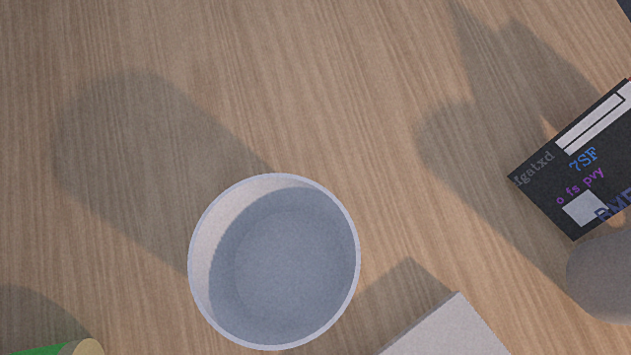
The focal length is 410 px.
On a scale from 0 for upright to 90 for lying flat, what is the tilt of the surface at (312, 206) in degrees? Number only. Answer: 7
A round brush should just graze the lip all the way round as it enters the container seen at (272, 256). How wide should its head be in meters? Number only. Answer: 0.131
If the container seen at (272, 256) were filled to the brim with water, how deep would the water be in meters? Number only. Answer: 0.095
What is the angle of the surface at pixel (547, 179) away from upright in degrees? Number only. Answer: 49
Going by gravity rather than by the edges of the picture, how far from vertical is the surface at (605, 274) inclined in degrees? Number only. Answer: 0
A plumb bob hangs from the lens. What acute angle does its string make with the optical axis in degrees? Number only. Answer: 18
